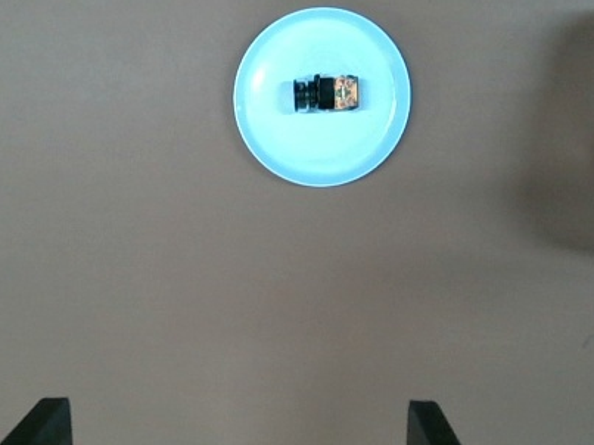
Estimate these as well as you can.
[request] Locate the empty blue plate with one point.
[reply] No empty blue plate in view, so I can't say.
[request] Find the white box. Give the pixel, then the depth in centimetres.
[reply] I don't see a white box.
[request] What is the distance between the spot at (283, 102) and the spot at (431, 128), measured point to point?
[reply] The 3D distance between the spot at (283, 102) and the spot at (431, 128) comes to 16.3 cm.
[request] What's the depth of the spot at (420, 134) in this frame?
[reply] Relative to the camera, the spot at (420, 134) sits at a depth of 62.6 cm.
